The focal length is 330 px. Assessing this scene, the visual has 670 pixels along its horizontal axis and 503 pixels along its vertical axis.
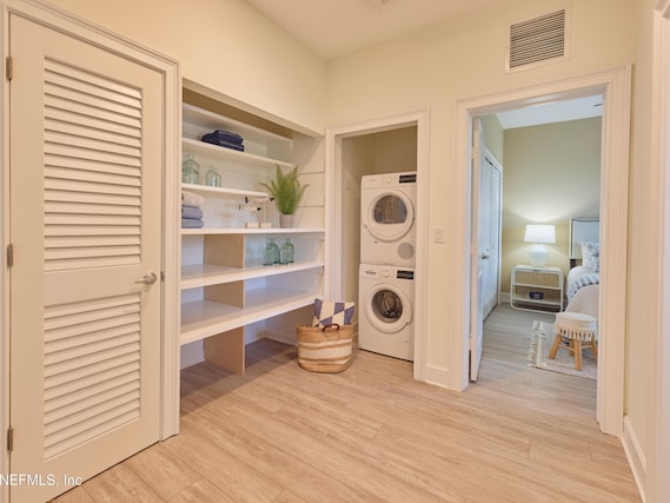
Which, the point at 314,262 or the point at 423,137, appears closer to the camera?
the point at 423,137

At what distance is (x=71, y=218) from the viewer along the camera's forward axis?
145 cm

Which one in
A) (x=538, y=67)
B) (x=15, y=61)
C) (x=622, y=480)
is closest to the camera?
(x=15, y=61)

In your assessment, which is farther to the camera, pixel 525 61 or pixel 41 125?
pixel 525 61

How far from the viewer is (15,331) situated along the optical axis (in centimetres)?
130

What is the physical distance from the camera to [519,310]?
495cm

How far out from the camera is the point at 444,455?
5.73 feet

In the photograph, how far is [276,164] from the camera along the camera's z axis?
3.09 m

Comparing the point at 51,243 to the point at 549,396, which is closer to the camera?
the point at 51,243

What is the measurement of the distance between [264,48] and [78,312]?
2133 mm

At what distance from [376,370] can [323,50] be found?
2.85m

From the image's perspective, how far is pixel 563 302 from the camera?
487cm

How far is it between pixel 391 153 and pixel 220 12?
230 cm

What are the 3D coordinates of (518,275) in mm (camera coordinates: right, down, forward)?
(2873, 370, 5178)

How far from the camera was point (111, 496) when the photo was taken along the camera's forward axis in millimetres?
1429

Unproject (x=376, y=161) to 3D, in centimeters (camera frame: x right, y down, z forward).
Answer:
(49, -108, 395)

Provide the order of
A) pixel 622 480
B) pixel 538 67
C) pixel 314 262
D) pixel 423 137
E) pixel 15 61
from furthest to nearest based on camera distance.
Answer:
1. pixel 314 262
2. pixel 423 137
3. pixel 538 67
4. pixel 622 480
5. pixel 15 61

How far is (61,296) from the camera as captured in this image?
1.42m

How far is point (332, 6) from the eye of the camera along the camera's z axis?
233cm

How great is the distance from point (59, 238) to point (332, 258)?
2.12 meters

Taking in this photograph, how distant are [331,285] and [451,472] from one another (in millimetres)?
1841

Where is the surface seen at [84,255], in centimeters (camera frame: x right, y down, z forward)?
(-117, 2, 150)

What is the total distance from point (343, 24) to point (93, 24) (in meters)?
1.74
